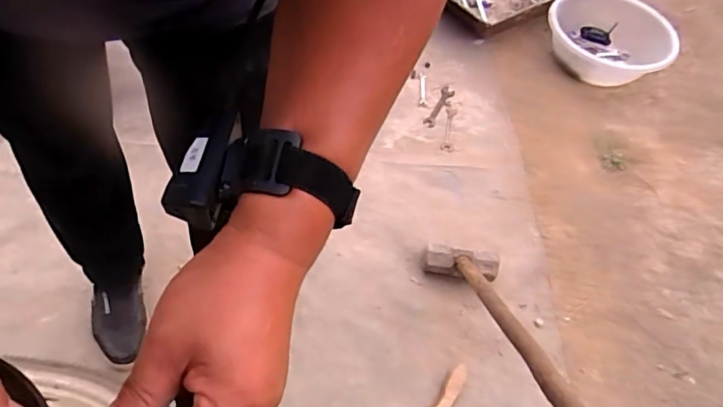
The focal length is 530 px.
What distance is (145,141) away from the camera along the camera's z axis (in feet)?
3.988

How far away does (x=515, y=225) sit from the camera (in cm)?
121.7

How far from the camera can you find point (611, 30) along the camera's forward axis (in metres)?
1.679

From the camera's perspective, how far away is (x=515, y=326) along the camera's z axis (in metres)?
0.702

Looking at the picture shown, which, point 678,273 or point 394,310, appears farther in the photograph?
point 678,273

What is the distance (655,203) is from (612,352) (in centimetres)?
44.0

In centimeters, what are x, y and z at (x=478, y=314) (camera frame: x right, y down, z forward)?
(23.5, 22.9, 109.1)

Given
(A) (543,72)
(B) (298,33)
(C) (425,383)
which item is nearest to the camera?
(B) (298,33)

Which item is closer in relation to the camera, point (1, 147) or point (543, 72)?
point (1, 147)

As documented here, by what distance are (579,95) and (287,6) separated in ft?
4.538

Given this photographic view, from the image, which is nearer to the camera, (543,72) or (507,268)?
(507,268)

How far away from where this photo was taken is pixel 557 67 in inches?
63.42

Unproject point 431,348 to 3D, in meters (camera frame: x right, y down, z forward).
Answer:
(0.131, 0.281, 1.018)

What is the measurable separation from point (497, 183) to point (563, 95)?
43.7cm

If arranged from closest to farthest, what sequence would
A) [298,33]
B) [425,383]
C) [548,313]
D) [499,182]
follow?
1. [298,33]
2. [425,383]
3. [548,313]
4. [499,182]

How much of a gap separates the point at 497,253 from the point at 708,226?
1.683ft

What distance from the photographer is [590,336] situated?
108.6 cm

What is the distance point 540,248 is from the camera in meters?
1.191

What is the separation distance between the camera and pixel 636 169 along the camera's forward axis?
1394 mm

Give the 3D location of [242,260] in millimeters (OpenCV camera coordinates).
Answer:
(-61, 29, 262)

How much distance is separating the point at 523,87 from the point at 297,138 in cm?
143.1

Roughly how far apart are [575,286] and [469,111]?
0.555m

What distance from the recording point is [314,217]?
279 mm
